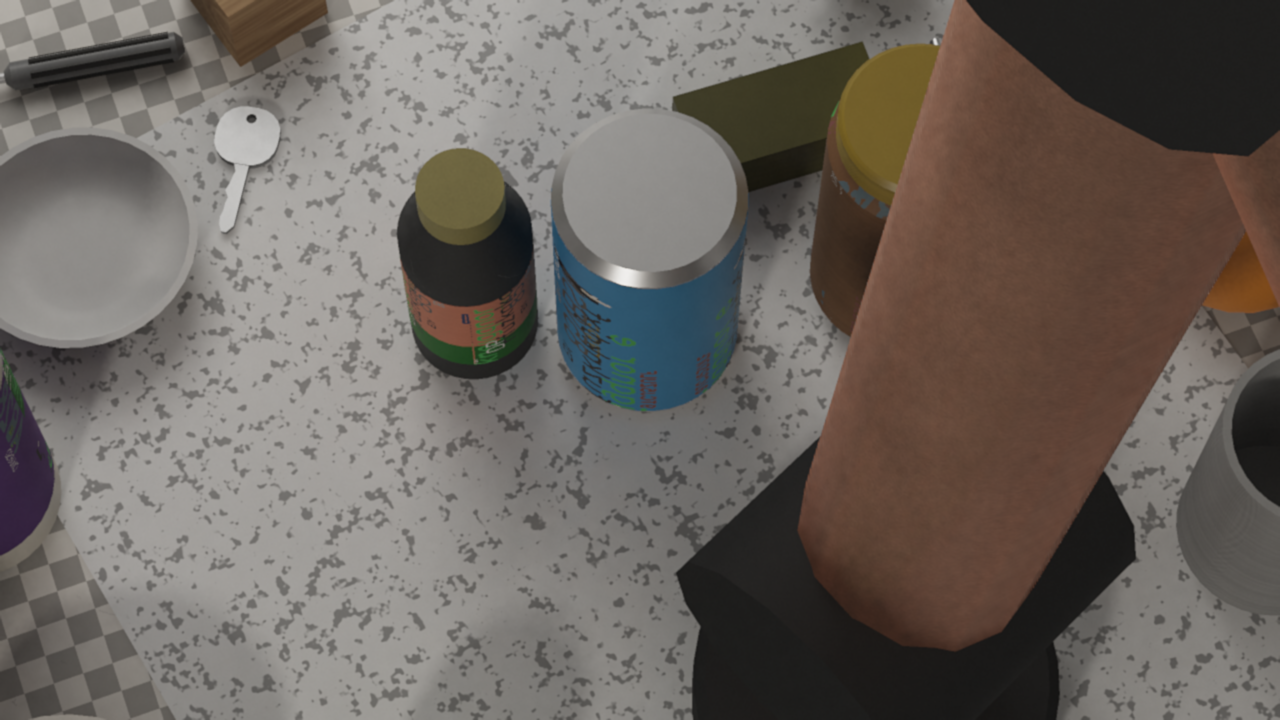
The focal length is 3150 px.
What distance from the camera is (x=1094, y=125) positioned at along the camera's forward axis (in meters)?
0.575

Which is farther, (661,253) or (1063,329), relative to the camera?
(661,253)

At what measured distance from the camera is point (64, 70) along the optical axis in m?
1.188

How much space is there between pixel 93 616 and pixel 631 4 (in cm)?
31.1

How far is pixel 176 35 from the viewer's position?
3.917 feet

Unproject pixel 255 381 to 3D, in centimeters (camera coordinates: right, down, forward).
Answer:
(-14.1, 0.8, 115.2)

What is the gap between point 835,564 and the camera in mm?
889

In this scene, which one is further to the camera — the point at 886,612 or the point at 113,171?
the point at 113,171

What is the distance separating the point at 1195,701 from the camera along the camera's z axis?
43.63 inches

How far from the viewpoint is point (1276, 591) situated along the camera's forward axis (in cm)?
109.5

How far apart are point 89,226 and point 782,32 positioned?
273 millimetres

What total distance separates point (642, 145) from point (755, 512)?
16.4 centimetres

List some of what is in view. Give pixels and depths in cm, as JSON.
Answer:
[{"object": "screwdriver", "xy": [93, 61], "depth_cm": 118.8}, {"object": "can", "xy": [648, 257], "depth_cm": 103.8}]

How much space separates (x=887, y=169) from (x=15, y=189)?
34.0 cm

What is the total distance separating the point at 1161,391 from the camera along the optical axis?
115.2cm

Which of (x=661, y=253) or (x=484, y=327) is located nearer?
(x=661, y=253)

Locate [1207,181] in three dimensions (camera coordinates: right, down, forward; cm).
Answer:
(10.6, -3.3, 59.0)

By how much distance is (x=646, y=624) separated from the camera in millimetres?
1118
